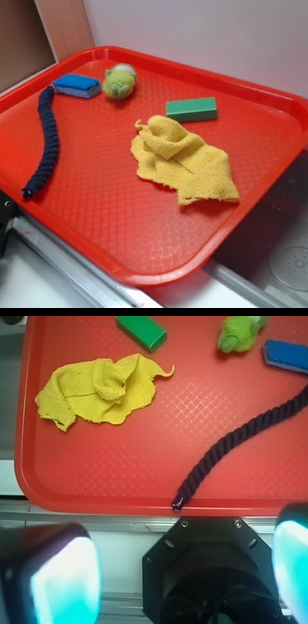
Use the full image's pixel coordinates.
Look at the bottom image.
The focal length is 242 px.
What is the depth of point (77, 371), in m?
0.27
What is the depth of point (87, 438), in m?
0.28
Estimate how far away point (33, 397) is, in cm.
27.3
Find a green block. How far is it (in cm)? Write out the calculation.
Position in the image: (142, 327)
Opposite edges: (133, 337), (149, 317)
Size in pixels = √((149 − 133)² + (337 − 317)²) = 26 px
Physical size ≈ 3.0 cm
Distance from the camera = focal length × physical size / size in pixels = 242 × 3.0 / 26 = 27.9 cm
